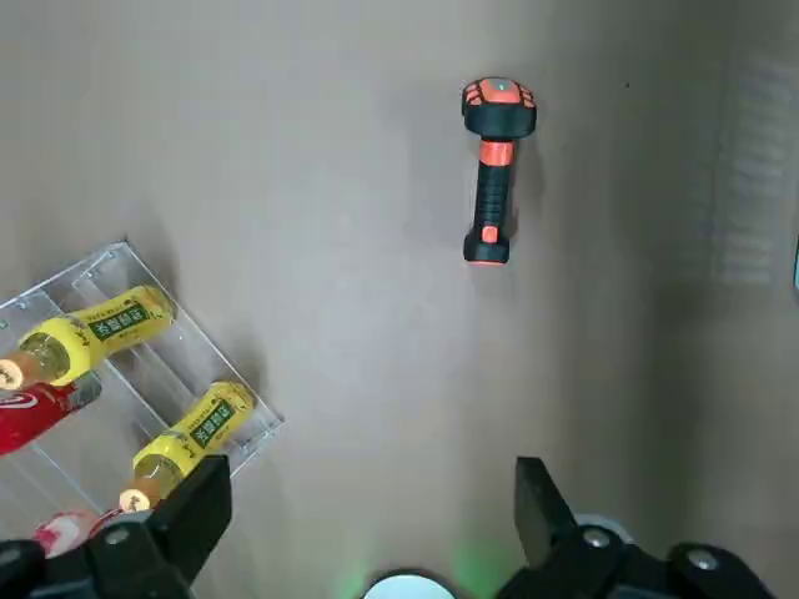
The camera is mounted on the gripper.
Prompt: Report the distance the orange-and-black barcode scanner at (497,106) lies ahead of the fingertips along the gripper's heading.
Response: 32.0 centimetres more.

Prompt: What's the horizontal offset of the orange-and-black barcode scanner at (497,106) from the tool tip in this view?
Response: Close to 9.2 centimetres to the right.

